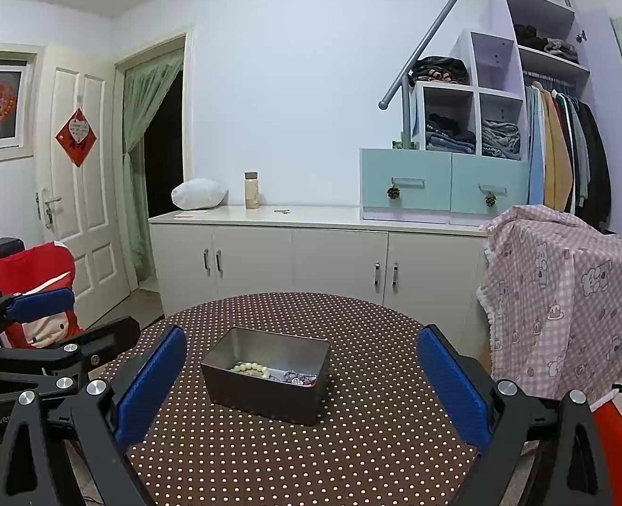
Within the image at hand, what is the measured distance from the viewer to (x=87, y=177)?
1554 mm

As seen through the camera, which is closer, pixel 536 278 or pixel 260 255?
pixel 536 278

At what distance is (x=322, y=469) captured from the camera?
234mm

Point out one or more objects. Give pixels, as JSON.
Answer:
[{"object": "bracelet", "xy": [251, 369]}]

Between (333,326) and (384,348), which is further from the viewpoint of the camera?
(333,326)

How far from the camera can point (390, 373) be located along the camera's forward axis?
380 millimetres

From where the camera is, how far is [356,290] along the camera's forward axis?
1136 millimetres

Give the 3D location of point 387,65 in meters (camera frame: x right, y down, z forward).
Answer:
(0.409, -0.965, 1.242)

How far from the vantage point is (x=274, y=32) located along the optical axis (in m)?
1.313

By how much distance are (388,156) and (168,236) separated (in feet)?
3.470

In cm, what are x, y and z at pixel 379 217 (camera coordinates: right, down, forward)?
(27.6, -14.3, 114.0)

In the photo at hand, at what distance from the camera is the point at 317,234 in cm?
111.6

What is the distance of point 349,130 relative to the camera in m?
1.397

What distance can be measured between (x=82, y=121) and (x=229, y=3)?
1280 mm

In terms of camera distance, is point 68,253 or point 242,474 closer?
point 242,474

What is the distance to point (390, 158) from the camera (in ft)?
3.468

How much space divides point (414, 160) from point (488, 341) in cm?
83.0

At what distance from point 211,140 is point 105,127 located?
100.8 cm
